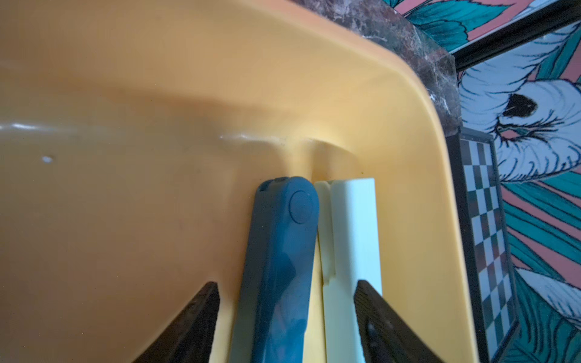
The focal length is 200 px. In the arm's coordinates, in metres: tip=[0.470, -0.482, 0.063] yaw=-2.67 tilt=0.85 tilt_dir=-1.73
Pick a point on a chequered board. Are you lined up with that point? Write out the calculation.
Chequered board: pixel (491, 256)
Spot straight below the gripper: (280, 288)
Gap right in the image: about 0.292 m
Gap up in the image: about -0.012 m (measured parallel to the ground, though from here the point appears above the landing spot)
Image right, in the arm's axes = (cos(yaw), sin(yaw)) = (cos(-2.67), sin(-2.67)) = (-0.891, -0.454)
Image up, in the arm's axes = (-sin(yaw), cos(yaw)) = (0.454, -0.891)
Move = gap right * image right + gap up * image up = 0.292 * (-0.891, -0.454) + (-0.012) * (0.454, -0.891) = (-0.266, -0.122) m
New position = tip + move = (0.470, -0.482) + (-0.266, -0.122) = (0.204, -0.604) m
Length of the move = sqrt((-0.266)^2 + (-0.122)^2) = 0.293 m
Lined up (within 0.02 m)? 0.293 >= 0.02, so no
